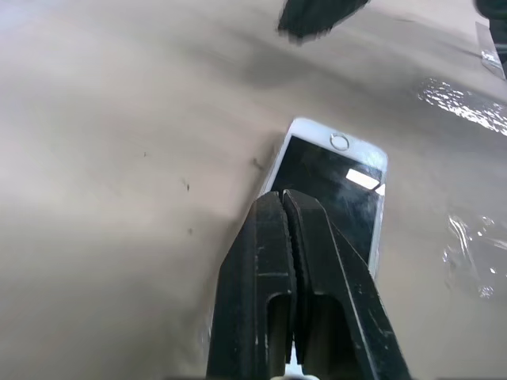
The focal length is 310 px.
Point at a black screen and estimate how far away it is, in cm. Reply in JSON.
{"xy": [332, 169], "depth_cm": 14.7}
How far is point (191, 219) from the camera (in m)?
0.135
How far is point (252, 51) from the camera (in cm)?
22.0
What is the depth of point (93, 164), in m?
0.141
